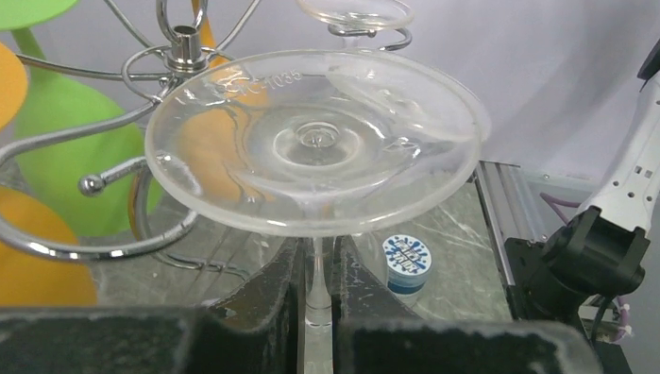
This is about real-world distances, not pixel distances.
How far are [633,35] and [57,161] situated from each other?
0.696m

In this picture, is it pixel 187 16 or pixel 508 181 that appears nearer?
pixel 187 16

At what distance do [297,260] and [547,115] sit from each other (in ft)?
2.184

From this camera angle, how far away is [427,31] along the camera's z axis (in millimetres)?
580

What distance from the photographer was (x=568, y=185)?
711 millimetres

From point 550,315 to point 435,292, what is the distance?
0.139 metres

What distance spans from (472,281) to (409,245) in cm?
12.7

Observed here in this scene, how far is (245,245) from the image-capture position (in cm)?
52.4

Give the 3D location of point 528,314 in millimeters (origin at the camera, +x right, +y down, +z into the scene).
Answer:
(244, 157, 488)

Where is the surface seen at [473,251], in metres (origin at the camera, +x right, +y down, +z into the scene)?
(0.203, 0.091, 0.566)

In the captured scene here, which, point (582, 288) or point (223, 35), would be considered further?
point (223, 35)

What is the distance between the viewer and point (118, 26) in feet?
2.029

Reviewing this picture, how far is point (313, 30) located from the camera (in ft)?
1.956

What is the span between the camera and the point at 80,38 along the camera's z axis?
635 millimetres

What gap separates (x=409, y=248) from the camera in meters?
0.461

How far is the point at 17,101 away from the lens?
0.441 feet

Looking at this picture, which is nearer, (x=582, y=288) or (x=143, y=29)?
(x=582, y=288)

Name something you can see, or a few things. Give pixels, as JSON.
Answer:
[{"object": "chrome wine glass rack", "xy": [180, 43]}]
